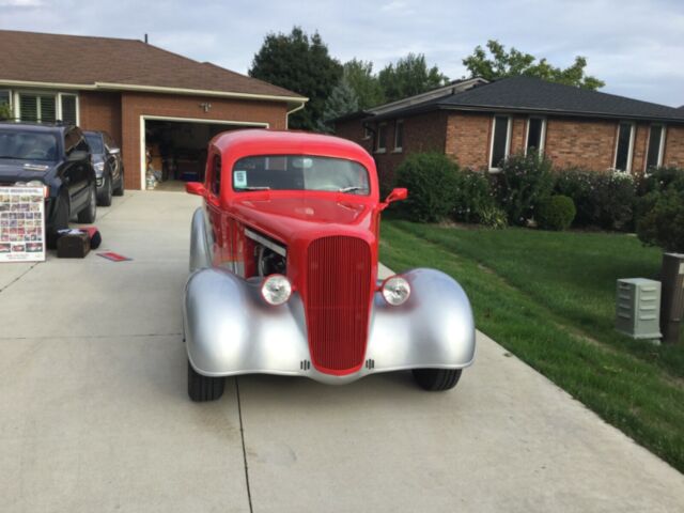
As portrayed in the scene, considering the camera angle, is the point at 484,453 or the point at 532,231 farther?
the point at 532,231

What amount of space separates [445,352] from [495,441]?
25.5 inches

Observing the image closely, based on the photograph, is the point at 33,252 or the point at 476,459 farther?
the point at 33,252

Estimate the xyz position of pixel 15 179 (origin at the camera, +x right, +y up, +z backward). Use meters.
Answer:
(-4.77, 1.13, -9.05)

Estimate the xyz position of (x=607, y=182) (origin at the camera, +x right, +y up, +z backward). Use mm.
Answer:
(7573, 2118, -17672)

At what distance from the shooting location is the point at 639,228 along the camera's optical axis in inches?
391

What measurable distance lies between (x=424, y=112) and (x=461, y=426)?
16354 mm

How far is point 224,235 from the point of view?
5.34 meters

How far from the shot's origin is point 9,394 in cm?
427

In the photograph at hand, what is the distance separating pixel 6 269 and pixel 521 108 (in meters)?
14.6

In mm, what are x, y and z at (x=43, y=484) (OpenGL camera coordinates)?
(-1555, -1188, -3227)

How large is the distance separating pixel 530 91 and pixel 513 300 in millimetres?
13927

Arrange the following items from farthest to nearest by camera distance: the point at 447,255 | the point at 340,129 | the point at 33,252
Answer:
the point at 340,129, the point at 447,255, the point at 33,252

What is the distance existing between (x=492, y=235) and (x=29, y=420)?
41.0 feet

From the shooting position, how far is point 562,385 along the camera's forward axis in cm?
502

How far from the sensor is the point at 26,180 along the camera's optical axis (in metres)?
9.07

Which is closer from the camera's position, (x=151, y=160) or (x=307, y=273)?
(x=307, y=273)

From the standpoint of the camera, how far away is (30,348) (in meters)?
5.19

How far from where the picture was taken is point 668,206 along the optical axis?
9.49m

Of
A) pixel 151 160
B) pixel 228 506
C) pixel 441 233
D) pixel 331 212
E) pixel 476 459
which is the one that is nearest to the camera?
pixel 228 506

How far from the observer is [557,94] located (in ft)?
66.7

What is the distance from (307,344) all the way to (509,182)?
1475 centimetres

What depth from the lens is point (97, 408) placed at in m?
4.13
